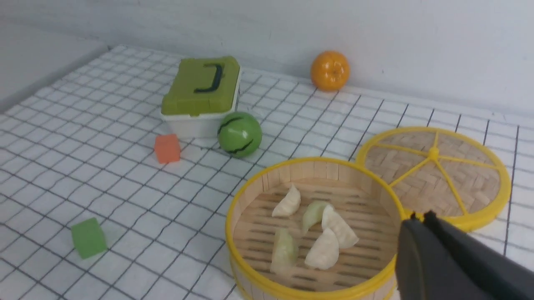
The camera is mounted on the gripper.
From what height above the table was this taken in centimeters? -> 43.4 cm.
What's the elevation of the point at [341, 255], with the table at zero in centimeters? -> 3.0 cm.
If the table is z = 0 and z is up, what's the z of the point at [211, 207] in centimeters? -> 0.0 cm.
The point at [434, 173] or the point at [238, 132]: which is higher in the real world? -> The point at [238, 132].
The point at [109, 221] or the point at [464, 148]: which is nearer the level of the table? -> The point at [109, 221].
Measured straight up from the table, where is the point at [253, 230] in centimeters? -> 2.9 cm.
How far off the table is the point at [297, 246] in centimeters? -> 2.8 cm.
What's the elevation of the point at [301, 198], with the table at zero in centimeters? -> 2.6 cm.
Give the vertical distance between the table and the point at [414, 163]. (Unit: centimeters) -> 3.6 cm.
